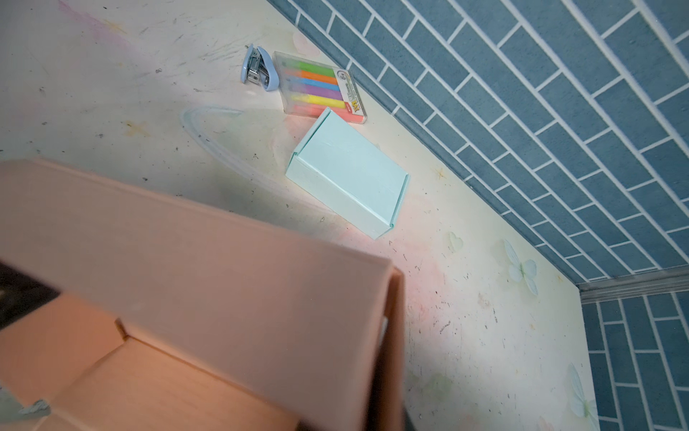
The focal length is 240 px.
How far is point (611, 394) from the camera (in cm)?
50.1
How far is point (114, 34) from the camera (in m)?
0.283
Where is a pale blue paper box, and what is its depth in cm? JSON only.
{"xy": [338, 166], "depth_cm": 31.3}
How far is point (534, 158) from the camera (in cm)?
47.1
